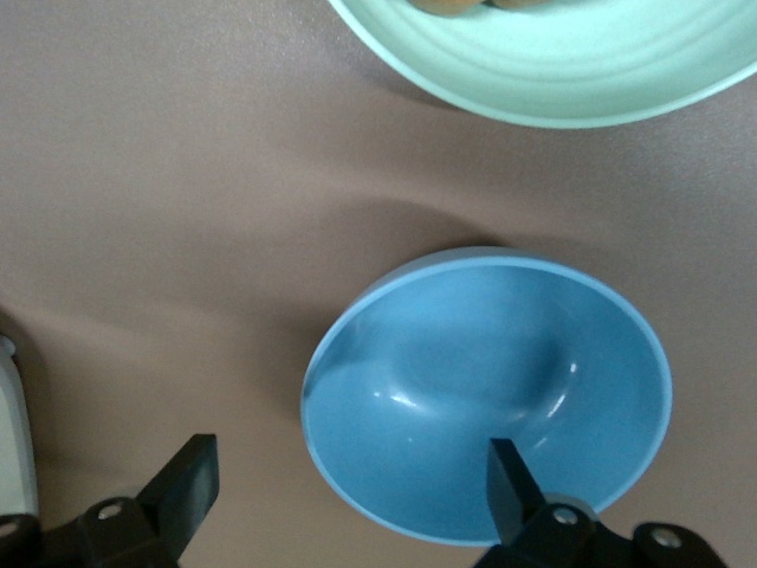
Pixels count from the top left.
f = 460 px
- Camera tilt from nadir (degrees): 24°
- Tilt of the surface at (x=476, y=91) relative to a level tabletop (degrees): 59°
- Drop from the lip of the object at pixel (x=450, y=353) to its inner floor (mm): 52 millimeters
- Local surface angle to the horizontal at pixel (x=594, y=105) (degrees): 57°
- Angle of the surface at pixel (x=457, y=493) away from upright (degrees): 23°
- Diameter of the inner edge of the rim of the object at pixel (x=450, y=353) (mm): 128 millimeters
